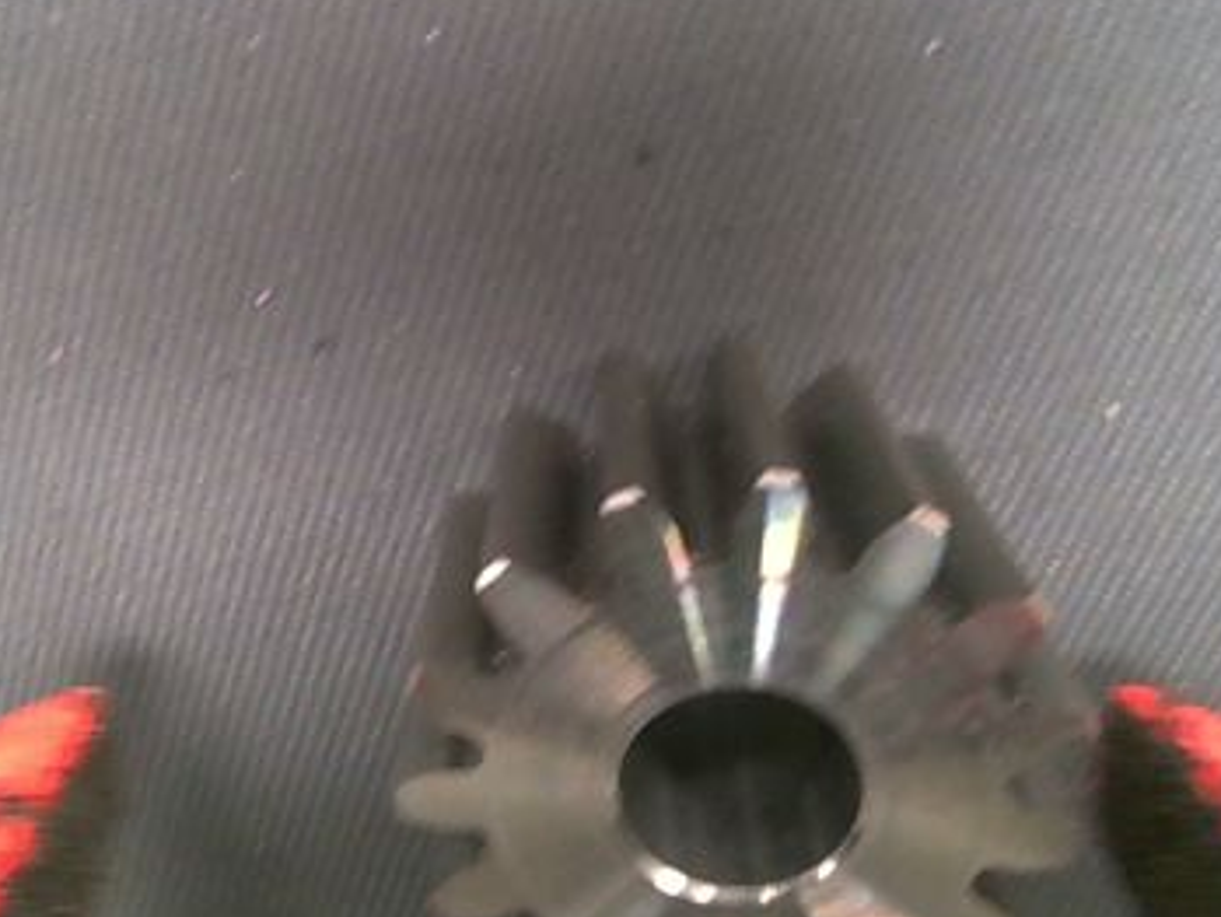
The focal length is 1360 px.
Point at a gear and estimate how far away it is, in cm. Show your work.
Pixel: (743, 705)
Edge pixels: (416, 655), (1084, 754)
Apparent size = sqrt((1084 - 416)^2 + (754 - 655)^2) = 675 px
True size ≈ 3.9 cm
Distance = focal length * true size / apparent size = 1360 * 3.9 / 675 = 7.9 cm
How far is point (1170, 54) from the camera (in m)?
0.088
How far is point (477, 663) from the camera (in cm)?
8.0
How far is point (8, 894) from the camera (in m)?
0.075
